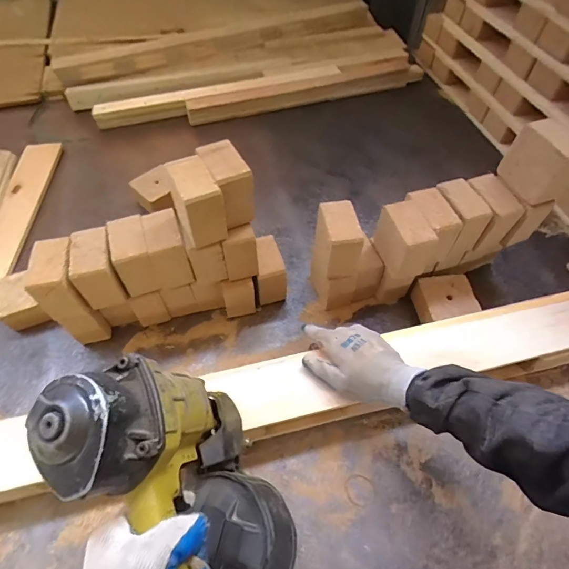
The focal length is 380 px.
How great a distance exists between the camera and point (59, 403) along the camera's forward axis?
0.269m

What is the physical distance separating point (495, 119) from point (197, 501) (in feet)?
3.594

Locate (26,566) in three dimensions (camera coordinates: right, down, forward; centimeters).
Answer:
(-33.4, 36.4, 48.9)

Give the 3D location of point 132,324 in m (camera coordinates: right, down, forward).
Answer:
(-0.273, 0.071, 0.679)

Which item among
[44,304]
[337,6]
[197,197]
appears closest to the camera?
[197,197]

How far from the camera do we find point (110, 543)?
0.923 ft

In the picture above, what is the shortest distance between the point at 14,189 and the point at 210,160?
2.099 feet

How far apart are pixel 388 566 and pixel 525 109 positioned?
38.43 inches

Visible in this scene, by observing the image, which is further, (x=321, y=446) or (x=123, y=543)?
(x=321, y=446)

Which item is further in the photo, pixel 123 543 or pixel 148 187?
pixel 148 187

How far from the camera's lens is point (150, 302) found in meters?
0.626

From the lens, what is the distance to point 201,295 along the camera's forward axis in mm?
647

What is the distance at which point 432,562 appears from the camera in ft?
1.600

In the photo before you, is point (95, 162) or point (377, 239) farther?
point (95, 162)

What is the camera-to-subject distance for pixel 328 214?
0.576 metres

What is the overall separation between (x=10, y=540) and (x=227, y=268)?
46.6 cm

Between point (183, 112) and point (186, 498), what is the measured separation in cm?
97.6

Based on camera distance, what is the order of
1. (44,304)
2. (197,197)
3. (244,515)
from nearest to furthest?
1. (244,515)
2. (197,197)
3. (44,304)

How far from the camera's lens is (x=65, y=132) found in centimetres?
100.4

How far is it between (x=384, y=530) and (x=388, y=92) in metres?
1.143

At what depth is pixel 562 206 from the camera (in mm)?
786

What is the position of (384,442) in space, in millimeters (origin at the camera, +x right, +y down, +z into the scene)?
(149, 235, 565)

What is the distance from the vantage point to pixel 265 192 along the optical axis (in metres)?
0.855
